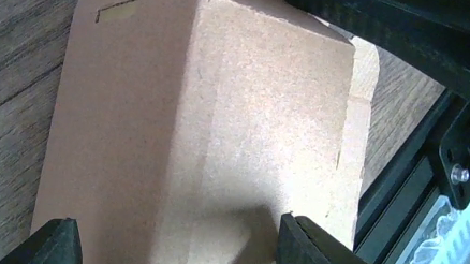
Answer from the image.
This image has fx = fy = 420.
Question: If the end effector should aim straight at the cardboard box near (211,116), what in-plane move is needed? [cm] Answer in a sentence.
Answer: The move is 0.6 cm to the right and 3.1 cm up.

